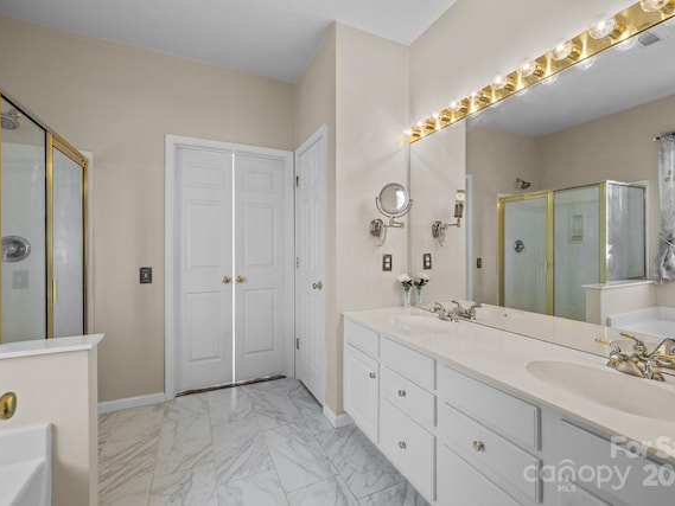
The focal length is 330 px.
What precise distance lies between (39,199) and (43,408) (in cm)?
117

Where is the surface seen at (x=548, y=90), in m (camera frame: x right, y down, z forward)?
(1.01, -0.77, 1.51)

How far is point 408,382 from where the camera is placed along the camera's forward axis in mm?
1553

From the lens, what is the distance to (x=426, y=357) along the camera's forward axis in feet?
4.69

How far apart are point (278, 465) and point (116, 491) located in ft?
2.63

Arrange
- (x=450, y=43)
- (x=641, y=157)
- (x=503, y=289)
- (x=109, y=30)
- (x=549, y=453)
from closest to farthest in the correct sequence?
(x=549, y=453) < (x=641, y=157) < (x=503, y=289) < (x=450, y=43) < (x=109, y=30)

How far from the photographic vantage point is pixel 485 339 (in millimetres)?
1531

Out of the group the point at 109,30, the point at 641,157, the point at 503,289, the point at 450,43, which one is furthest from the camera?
the point at 109,30

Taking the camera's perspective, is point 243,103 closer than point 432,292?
No

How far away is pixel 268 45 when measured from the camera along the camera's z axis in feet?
8.43

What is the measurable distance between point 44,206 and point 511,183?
250 centimetres

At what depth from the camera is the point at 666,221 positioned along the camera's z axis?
43.0 inches

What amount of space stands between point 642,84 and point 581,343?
103 cm

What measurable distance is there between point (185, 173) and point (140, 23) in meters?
1.06

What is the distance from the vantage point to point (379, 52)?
94.3 inches

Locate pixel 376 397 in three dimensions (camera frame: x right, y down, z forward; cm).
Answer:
(22, 81, 183)

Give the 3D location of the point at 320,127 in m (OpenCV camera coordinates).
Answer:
(-0.12, -0.95, 2.49)

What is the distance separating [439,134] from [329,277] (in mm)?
1236

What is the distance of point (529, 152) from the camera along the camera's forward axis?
1.55 meters

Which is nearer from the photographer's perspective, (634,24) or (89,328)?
(634,24)

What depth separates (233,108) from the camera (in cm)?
294

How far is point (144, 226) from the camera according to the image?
8.72ft

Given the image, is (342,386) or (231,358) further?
(231,358)
